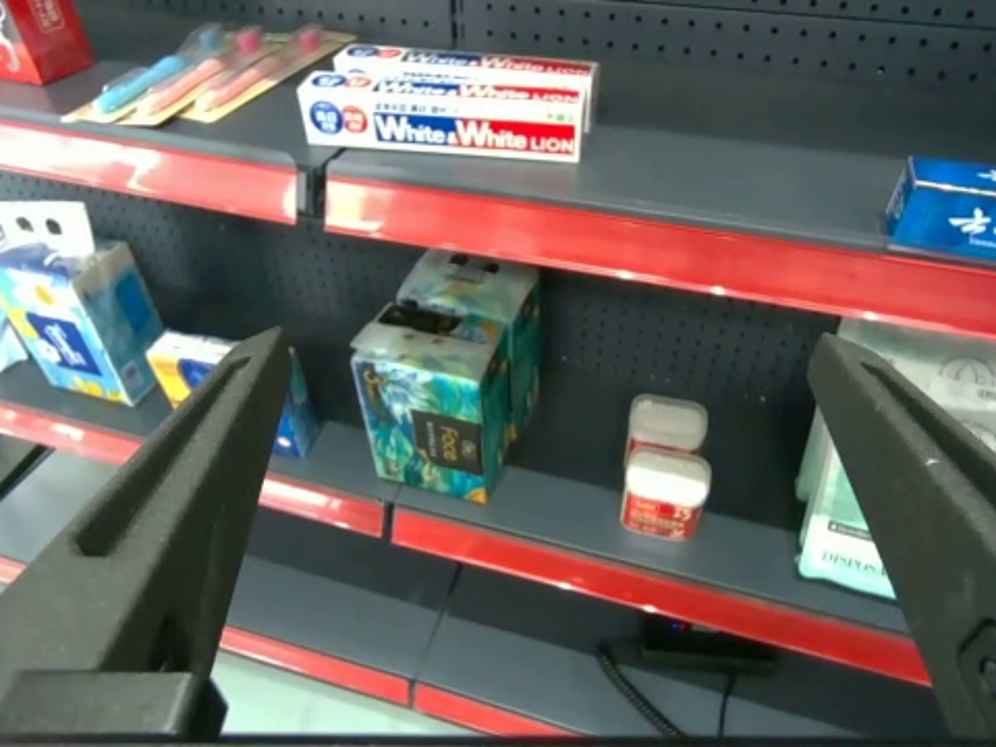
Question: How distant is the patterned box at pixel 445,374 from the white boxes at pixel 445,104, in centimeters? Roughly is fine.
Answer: 24 centimeters.

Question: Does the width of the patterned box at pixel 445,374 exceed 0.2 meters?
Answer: Nope.

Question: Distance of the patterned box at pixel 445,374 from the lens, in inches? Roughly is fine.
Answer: 24 inches.

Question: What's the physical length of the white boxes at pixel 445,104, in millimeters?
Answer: 203 millimeters.

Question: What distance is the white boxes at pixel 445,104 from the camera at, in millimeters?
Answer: 477 millimeters.

